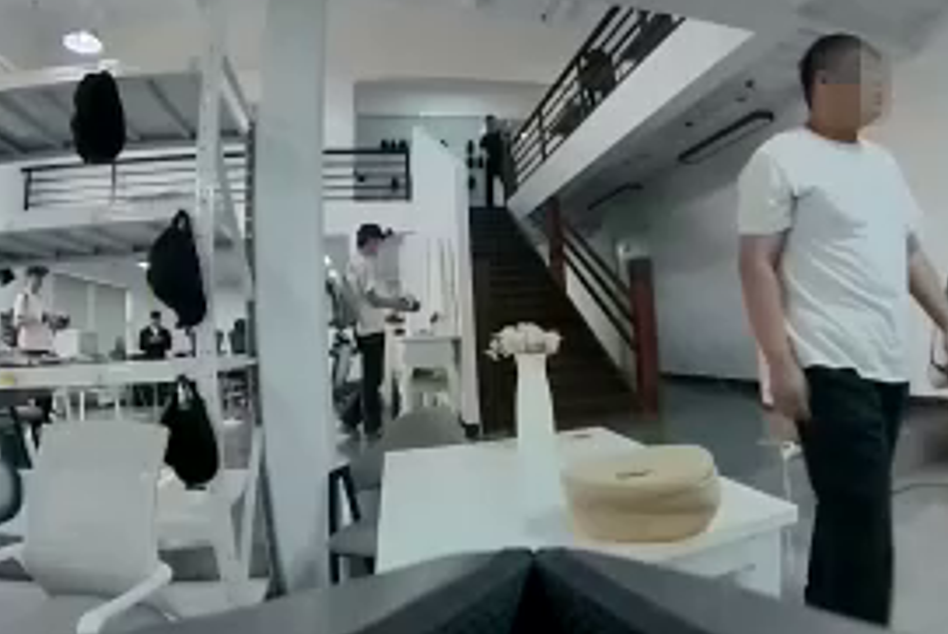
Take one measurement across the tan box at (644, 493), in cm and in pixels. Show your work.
Physical size ≈ 20.7 cm
Endpoints: (564, 493), (718, 493)
Apparent size = 718 - 564 = 154 px
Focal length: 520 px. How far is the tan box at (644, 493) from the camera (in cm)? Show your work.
Depth = focal length · physical size / apparent size = 520 · 20.7 / 154 = 69.9 cm
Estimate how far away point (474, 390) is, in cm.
372.1
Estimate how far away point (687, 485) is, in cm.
64.1
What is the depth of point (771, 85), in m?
3.713
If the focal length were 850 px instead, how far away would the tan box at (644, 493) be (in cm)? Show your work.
Depth = focal length · physical size / apparent size = 850 · 20.7 / 154 = 114.3 cm
